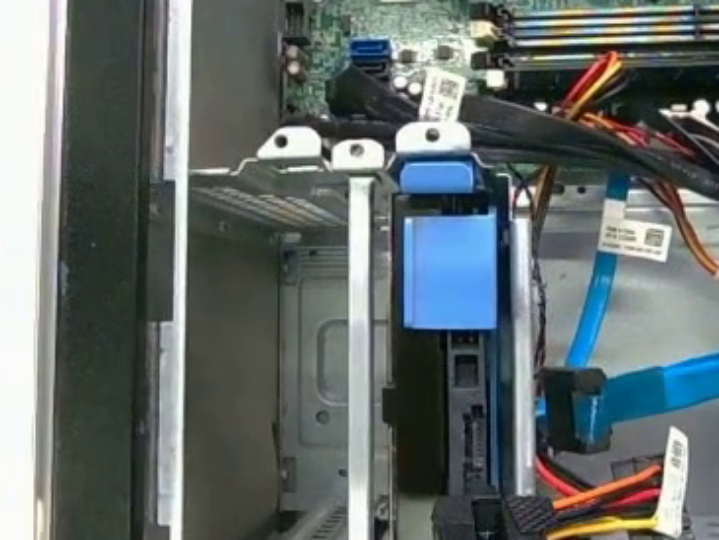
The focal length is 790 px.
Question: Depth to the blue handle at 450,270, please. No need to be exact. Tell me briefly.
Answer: The distance between the lens and the blue handle at 450,270 is 178 millimetres.

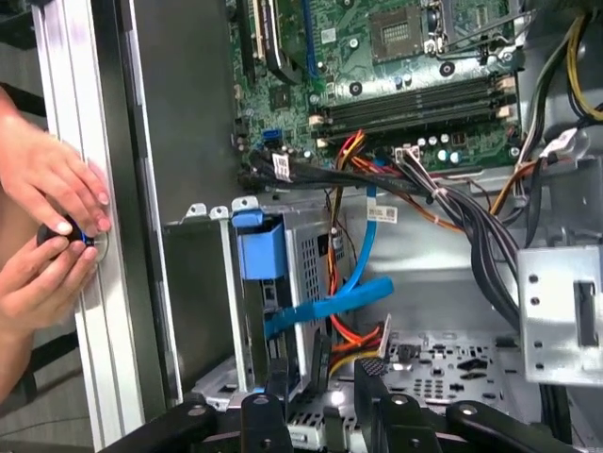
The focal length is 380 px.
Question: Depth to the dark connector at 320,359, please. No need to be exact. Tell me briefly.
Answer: The distance between the lens and the dark connector at 320,359 is 246 millimetres.

